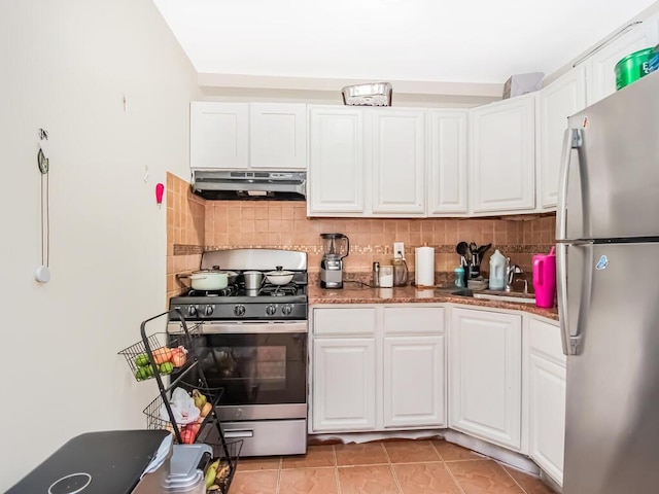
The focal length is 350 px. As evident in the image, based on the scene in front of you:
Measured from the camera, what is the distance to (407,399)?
2.17m

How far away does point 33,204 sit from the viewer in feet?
3.22

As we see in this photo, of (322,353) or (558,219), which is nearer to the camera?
(558,219)

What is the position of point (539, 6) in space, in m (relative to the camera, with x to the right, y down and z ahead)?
(1.08, -1.24, 1.82)

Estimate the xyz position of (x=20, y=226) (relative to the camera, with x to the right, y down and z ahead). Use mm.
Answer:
(-822, -53, 937)

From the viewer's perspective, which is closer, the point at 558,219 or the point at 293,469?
the point at 558,219

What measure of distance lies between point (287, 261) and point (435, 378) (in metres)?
1.30

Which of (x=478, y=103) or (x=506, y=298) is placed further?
(x=478, y=103)

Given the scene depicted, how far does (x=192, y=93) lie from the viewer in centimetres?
243

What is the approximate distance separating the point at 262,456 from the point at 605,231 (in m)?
2.03

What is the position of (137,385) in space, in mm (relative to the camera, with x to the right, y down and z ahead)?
(-863, 622, 1584)

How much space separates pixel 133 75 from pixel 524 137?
2206mm

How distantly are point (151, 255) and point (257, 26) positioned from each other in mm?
1411

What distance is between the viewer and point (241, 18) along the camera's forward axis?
1941mm

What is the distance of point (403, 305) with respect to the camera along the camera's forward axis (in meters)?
2.17

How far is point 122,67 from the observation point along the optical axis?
145 cm

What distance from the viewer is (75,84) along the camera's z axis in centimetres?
117

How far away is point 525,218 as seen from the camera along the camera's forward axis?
2525 mm

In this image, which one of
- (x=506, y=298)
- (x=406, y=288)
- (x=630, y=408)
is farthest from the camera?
(x=406, y=288)

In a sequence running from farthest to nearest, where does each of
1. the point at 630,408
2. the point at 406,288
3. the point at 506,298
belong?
the point at 406,288 → the point at 506,298 → the point at 630,408

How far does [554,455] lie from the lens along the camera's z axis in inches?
66.1

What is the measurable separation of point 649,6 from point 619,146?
4.45 ft

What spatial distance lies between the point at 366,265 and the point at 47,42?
2.21 metres
